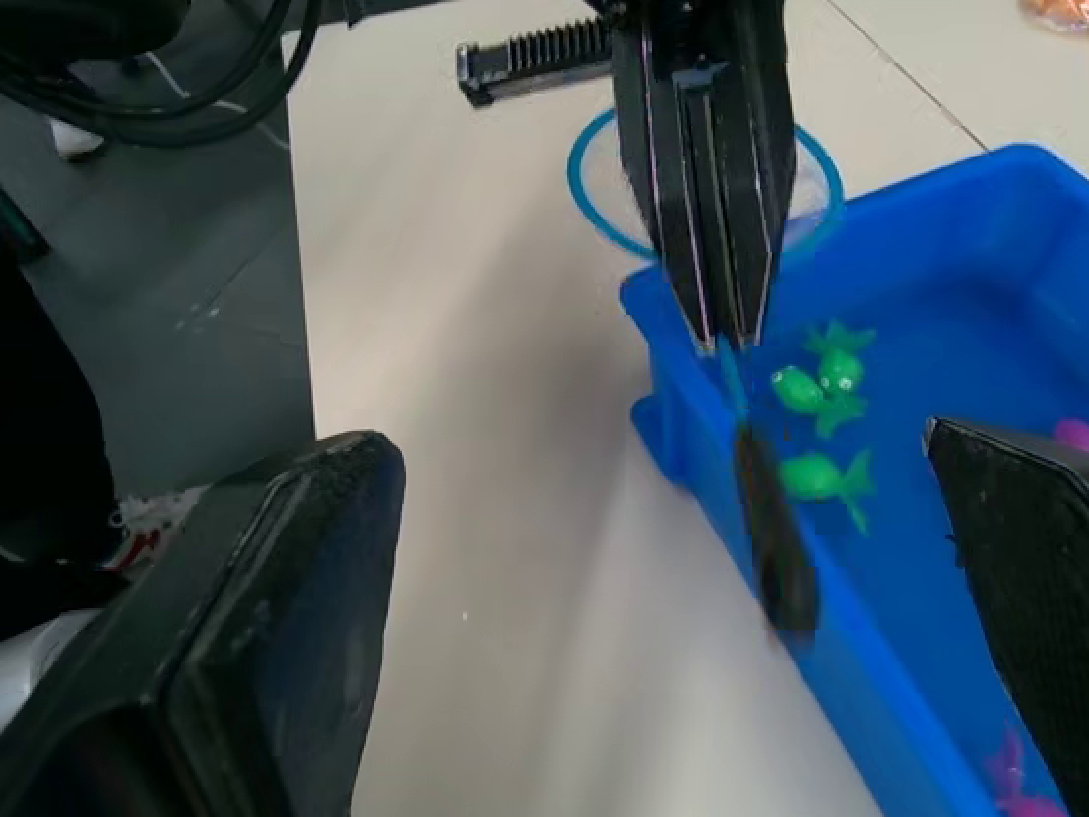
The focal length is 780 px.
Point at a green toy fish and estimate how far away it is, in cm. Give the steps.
Location: (798, 390)
Opposite edges: (771, 386), (849, 420)
Size in the image = sqrt((849 - 771)**2 + (420 - 386)**2) = 85 px
Real size ~ 3.3 cm
Distance = focal length * real size / size in the image = 780 * 3.3 / 85 = 30.3 cm
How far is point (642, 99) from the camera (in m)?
0.15
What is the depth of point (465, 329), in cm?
38.4
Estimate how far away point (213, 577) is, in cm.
6.1
